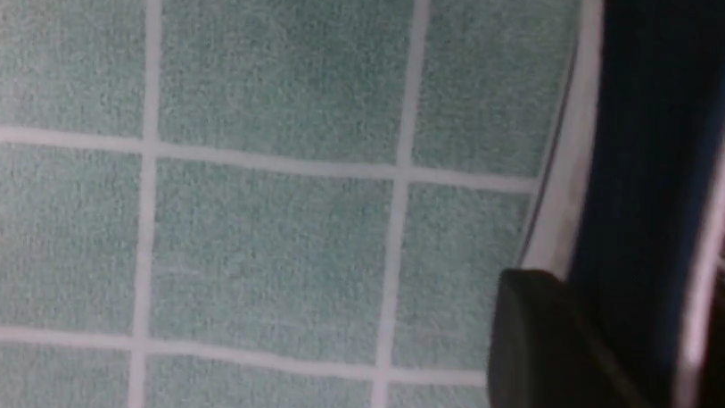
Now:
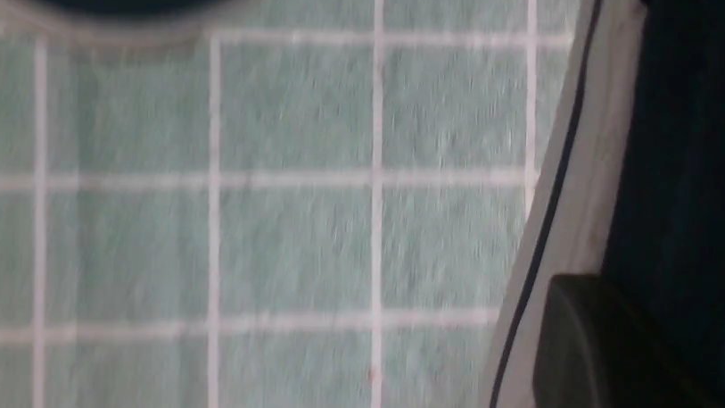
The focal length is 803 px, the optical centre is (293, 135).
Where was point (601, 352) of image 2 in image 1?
on the gripper
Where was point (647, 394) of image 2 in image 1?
on the gripper
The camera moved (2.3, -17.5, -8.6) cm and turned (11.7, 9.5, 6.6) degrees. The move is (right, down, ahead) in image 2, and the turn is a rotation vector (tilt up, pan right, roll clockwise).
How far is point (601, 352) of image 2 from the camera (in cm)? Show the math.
Match in image 1: it moves with the camera, so can't triangulate
Estimated depth ≈ 9.4 cm
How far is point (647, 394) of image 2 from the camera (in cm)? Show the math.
Match in image 1: it moves with the camera, so can't triangulate
Estimated depth ≈ 8.7 cm
